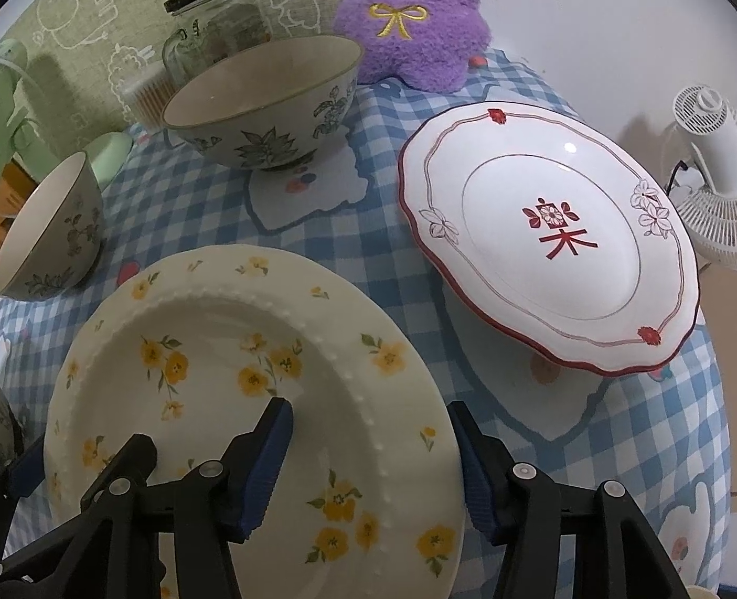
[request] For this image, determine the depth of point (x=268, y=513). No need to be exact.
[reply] About 10 cm
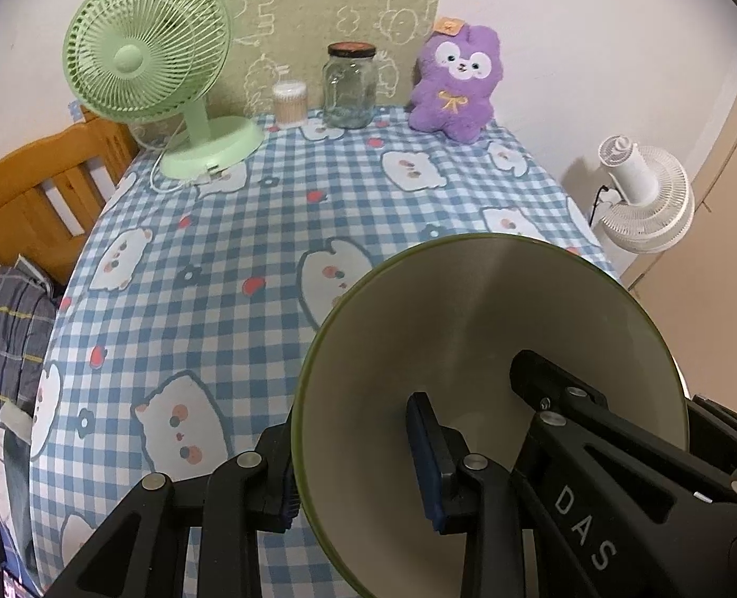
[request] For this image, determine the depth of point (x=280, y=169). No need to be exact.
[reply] About 40 cm
